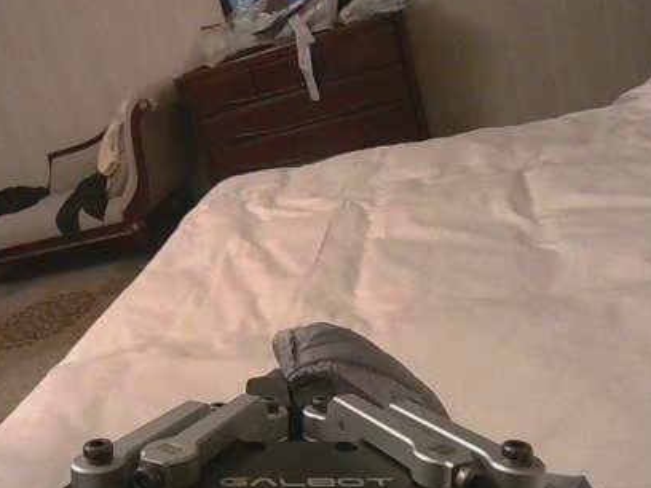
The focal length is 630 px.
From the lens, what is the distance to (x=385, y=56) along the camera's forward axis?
3.005 m

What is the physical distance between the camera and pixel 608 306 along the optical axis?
2.427 ft

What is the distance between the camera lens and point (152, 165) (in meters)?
3.191

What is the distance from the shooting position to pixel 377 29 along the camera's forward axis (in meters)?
2.963

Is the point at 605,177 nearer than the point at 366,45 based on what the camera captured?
Yes

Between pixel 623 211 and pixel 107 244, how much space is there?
3472 mm

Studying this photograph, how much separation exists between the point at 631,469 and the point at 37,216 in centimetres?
342.5

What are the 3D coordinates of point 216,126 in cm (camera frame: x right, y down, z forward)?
(-57.9, -61.8, 324.9)

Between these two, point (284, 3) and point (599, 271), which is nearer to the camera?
point (599, 271)

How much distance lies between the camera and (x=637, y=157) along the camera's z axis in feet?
3.866

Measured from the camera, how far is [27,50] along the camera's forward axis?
3723mm

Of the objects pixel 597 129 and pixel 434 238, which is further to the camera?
pixel 597 129

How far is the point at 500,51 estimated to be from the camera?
343.1 cm

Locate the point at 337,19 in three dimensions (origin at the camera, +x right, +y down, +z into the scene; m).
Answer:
(0.053, -1.101, 3.085)

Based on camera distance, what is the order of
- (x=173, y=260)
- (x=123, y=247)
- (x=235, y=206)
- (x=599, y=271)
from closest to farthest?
(x=599, y=271) → (x=173, y=260) → (x=235, y=206) → (x=123, y=247)

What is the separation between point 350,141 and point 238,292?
2.233 meters

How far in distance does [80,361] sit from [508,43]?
3.079m

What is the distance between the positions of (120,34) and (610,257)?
11.289ft

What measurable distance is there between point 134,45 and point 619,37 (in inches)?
104.19

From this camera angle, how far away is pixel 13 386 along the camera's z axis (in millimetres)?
2373

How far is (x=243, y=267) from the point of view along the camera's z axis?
1150mm

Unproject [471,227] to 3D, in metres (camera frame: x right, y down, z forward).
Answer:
(0.237, -0.028, 1.062)

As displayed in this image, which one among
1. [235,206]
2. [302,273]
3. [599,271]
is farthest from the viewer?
[235,206]
